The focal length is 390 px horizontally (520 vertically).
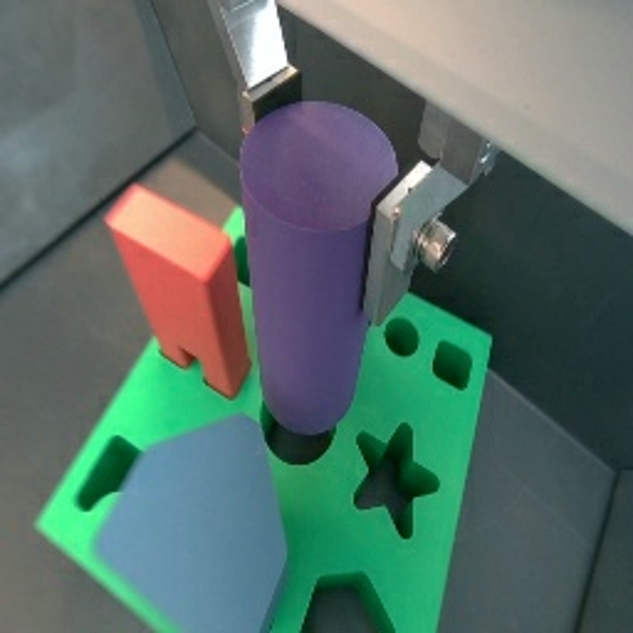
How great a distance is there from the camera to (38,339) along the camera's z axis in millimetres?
339

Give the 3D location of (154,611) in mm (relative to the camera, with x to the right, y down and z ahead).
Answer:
(-86, 123, 211)

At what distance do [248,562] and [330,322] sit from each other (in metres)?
0.070

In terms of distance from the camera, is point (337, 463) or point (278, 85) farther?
point (337, 463)

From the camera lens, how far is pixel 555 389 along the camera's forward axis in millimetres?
310

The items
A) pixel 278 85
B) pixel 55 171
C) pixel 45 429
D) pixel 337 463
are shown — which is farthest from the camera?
pixel 55 171

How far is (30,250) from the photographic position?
37.0 centimetres

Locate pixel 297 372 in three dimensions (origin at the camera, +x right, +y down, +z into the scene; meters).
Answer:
(-0.005, 0.018, 0.168)

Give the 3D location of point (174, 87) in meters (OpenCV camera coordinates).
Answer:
(-0.159, -0.202, 0.450)

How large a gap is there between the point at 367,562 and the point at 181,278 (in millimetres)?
161

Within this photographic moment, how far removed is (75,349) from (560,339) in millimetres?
400

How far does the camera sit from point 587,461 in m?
0.307

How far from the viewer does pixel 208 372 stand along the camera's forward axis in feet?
0.833

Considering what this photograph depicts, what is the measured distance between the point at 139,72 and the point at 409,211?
1.390ft

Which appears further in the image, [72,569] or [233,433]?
[72,569]

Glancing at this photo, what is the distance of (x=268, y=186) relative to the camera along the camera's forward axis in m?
0.127

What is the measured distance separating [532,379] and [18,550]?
1.317 ft

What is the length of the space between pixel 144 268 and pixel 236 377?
0.269 ft

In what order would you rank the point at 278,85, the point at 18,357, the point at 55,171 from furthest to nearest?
the point at 55,171 → the point at 18,357 → the point at 278,85

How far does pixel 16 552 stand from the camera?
26.8 cm

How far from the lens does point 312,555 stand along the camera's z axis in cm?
22.7

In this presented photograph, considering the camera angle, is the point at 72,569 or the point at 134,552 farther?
the point at 72,569

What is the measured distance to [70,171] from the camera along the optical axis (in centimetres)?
39.0
